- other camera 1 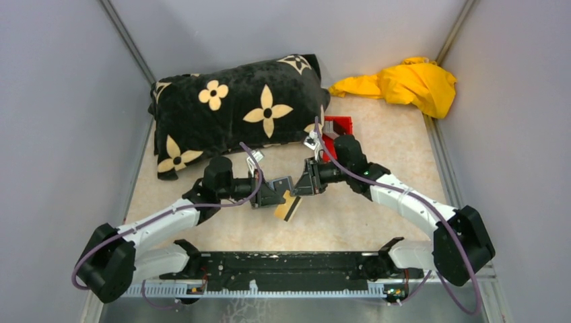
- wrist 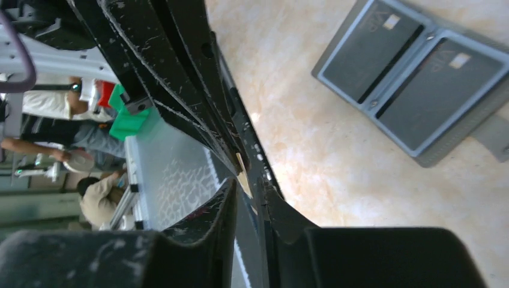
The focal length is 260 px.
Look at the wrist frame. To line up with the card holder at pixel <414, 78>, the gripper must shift right.
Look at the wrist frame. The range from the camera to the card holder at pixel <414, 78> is 22.9 centimetres.
